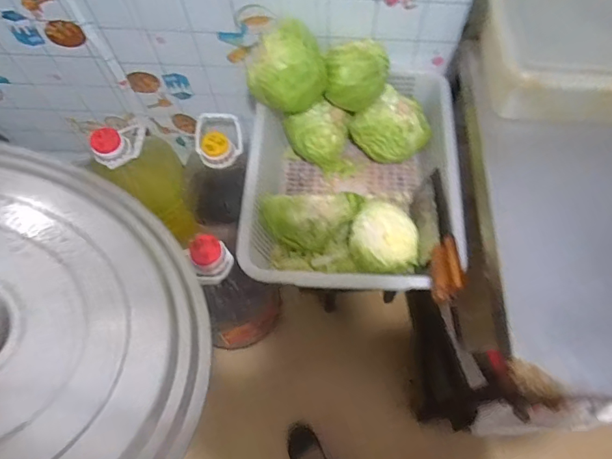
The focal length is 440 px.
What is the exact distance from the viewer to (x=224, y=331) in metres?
1.24

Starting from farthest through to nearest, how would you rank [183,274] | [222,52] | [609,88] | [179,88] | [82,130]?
[82,130] > [179,88] > [222,52] > [609,88] > [183,274]

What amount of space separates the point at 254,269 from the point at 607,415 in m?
0.90

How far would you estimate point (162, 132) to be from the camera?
134.6cm

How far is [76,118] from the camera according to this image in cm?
130.5

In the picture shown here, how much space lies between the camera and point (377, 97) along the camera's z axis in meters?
0.95

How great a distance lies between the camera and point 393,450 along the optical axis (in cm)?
118.9

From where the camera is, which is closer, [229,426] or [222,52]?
[222,52]

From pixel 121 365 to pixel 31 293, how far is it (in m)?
0.12

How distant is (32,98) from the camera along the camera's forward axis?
4.068ft

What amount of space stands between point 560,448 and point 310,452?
63.6cm

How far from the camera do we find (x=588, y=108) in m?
0.82

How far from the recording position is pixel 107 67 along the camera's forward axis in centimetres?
110.8

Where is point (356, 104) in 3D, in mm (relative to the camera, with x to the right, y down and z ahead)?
(111, -268, 951)

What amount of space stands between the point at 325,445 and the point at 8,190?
3.271 feet

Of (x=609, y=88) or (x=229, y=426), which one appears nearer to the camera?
(x=609, y=88)

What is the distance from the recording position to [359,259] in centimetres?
92.6

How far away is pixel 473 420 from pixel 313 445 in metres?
0.43

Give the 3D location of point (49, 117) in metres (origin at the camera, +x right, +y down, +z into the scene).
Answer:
(-0.717, -0.316, 1.317)

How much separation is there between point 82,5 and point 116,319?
2.384 ft

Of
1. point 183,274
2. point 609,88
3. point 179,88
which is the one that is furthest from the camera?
point 179,88

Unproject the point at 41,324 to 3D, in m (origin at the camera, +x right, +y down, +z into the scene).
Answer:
(-0.274, 0.099, 0.491)

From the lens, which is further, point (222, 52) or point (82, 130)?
point (82, 130)
